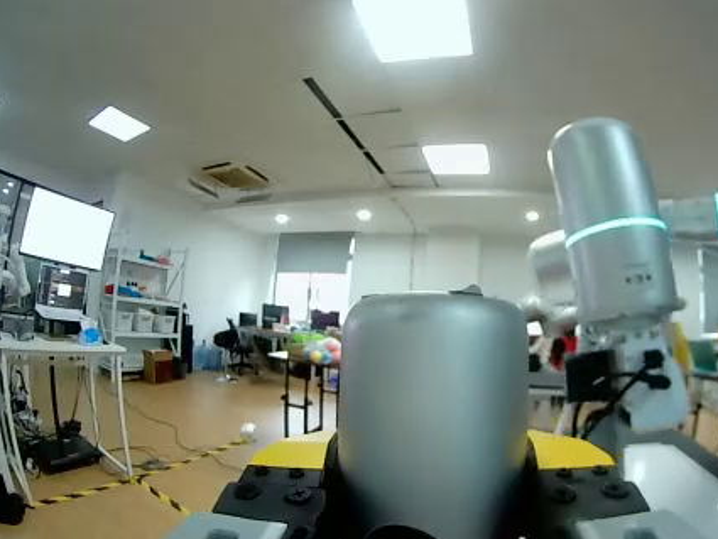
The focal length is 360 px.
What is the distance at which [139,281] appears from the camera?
4185 millimetres

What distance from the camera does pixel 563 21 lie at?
4.600ft

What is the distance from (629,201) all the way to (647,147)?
10.685ft

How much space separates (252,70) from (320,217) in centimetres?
310.3

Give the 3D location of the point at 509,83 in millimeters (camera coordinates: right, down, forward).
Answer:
(978, -1320, 2093)

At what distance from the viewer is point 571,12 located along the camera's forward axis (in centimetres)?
131.8

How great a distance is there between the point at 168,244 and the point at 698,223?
5.390 meters

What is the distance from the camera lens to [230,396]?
376.5cm

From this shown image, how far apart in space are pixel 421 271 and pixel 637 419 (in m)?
4.967

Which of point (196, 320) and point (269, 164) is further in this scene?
point (196, 320)

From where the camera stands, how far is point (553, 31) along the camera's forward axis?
4.934 ft

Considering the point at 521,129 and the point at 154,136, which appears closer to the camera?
the point at 521,129

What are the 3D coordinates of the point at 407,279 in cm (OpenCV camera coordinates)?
(70.9, 14.8, 516.3)

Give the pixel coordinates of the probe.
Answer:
(431,402)

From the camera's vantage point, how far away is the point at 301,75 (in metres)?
2.282

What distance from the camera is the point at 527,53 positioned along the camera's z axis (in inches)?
68.79

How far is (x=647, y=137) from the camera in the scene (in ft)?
7.062

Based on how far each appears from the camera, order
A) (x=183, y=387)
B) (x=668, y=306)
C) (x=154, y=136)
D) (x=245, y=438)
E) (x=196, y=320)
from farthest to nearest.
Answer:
(x=196, y=320)
(x=183, y=387)
(x=154, y=136)
(x=245, y=438)
(x=668, y=306)
